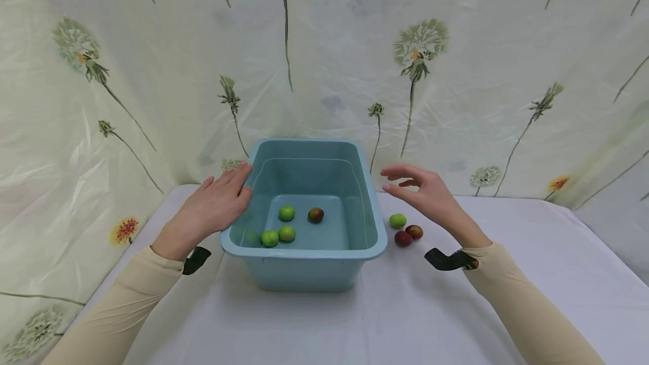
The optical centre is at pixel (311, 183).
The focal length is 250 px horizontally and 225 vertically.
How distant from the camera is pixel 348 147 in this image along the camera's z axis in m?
0.548

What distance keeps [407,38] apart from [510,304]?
1.537 feet

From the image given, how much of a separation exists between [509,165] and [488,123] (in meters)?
0.166

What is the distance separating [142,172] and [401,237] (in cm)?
57.7

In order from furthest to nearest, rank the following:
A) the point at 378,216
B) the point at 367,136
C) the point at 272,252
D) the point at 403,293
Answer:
1. the point at 367,136
2. the point at 403,293
3. the point at 378,216
4. the point at 272,252

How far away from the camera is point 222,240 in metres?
0.336

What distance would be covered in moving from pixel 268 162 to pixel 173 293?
0.333 m

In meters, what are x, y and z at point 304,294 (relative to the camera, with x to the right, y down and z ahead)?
(-0.013, 0.217, 0.442)

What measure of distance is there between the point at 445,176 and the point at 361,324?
424 mm

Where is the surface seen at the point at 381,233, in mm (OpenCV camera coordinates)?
(96, 77, 346)

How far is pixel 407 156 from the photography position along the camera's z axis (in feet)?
1.882

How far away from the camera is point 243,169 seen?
44.0 cm

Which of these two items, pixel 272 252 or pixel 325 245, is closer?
pixel 272 252

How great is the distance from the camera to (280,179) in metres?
0.607

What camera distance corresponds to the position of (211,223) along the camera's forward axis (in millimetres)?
325

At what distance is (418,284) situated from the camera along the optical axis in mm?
456

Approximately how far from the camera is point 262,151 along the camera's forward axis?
1.701 ft

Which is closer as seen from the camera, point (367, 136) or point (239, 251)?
point (239, 251)

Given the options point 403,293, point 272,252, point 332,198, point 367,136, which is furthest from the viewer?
point 332,198

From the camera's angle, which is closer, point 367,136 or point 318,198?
point 367,136

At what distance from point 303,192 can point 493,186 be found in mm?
488

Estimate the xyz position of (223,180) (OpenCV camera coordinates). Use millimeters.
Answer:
(-145, -4, 412)

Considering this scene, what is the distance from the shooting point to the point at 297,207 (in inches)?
23.90
